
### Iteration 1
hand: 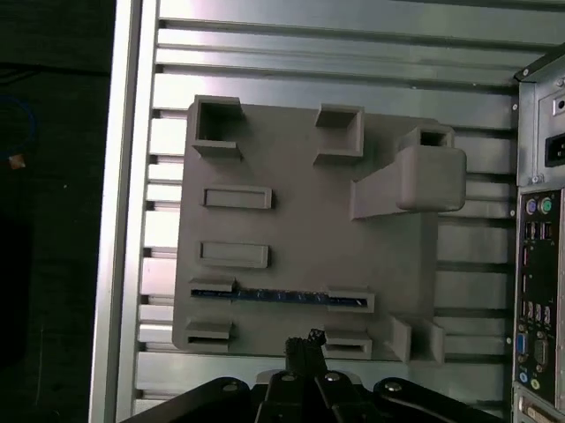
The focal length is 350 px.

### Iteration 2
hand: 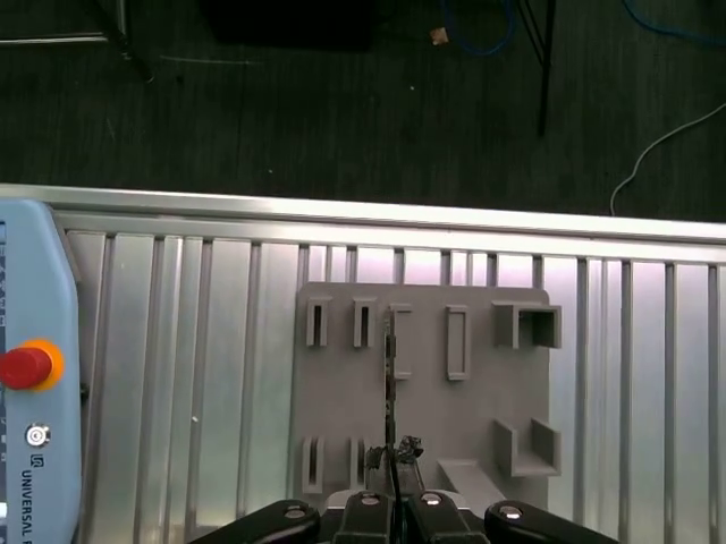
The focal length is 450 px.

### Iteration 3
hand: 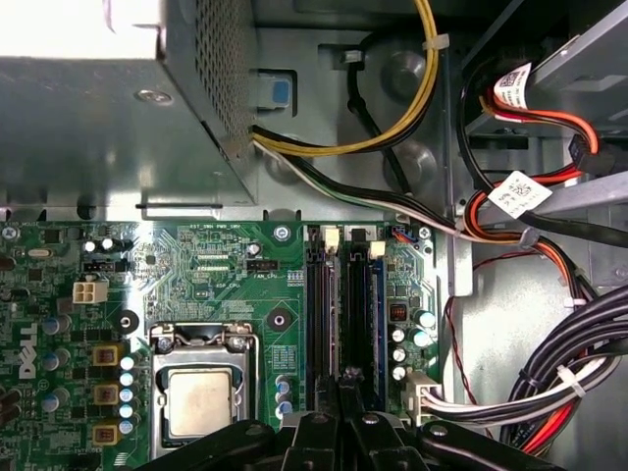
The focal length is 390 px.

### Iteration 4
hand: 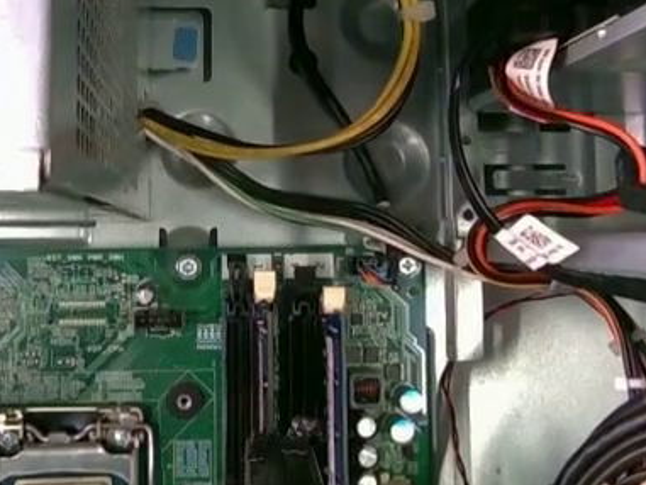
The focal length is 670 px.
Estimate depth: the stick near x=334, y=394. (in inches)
Approx. 8.2 inches
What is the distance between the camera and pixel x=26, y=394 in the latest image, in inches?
Approx. 8.2 inches
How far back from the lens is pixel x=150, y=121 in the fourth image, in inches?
Approx. 7.9 inches
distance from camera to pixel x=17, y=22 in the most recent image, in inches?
Approx. 2.9 inches
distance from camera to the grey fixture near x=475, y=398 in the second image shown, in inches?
Approx. 14.4 inches
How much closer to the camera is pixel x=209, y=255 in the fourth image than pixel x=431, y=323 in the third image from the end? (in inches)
5.8 inches
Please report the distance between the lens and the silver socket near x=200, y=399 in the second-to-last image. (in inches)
Approx. 7.2 inches
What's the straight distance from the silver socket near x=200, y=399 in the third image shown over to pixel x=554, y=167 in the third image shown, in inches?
Approx. 8.7 inches
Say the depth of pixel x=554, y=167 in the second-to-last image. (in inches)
Approx. 8.3 inches
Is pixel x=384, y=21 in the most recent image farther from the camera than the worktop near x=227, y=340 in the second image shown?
Nope
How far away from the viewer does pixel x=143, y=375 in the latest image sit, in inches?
Approx. 8.5 inches
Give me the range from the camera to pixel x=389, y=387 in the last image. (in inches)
Approx. 9.0 inches
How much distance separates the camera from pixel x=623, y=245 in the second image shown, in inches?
Approx. 15.2 inches
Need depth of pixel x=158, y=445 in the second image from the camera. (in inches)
Approx. 14.0 inches
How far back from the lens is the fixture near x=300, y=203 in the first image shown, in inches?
Approx. 11.5 inches
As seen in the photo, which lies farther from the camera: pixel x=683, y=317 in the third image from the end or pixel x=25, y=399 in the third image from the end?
Pixel x=683, y=317 in the third image from the end
